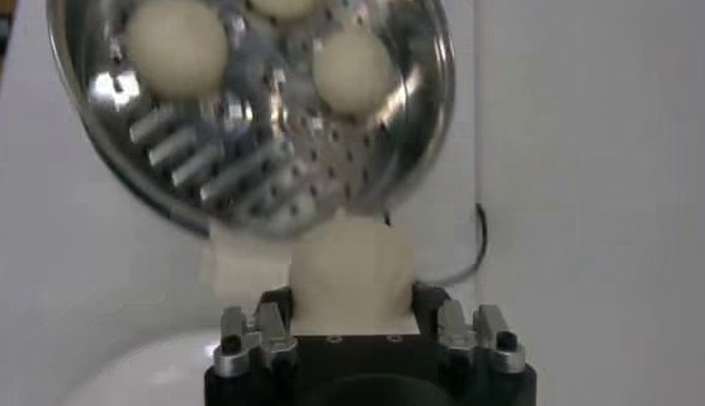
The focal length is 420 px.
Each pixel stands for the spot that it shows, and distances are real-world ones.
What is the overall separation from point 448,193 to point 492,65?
20.4 centimetres

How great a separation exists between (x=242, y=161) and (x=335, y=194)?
8.1 centimetres

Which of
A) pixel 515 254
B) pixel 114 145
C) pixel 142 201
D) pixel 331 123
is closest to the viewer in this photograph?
pixel 114 145

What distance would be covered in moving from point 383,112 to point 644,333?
493 millimetres

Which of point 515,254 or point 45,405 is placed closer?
point 45,405

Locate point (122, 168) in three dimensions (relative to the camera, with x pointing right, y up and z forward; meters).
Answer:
(-0.158, 0.024, 0.280)

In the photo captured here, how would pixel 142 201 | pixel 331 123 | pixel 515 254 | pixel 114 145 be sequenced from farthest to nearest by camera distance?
pixel 515 254, pixel 142 201, pixel 331 123, pixel 114 145

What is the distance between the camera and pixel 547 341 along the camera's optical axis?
21.39 inches

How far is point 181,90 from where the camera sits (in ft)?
0.995

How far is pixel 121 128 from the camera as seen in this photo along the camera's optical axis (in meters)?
0.297

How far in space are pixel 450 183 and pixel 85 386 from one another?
47.9 cm

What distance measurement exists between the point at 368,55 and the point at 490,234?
0.332 m

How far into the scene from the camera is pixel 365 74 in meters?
0.344

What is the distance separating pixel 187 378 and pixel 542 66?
601 millimetres

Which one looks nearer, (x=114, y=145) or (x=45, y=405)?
(x=114, y=145)

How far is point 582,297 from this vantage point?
22.52 inches

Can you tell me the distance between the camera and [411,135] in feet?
1.211

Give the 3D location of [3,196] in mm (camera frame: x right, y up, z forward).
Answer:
(-339, 7, 392)

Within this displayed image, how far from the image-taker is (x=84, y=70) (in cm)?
28.8

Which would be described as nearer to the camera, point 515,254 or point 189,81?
point 189,81

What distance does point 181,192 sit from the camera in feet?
1.017

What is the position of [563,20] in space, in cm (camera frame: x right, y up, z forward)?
(30.1, 26.0, 60.5)

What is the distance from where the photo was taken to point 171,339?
0.420 meters
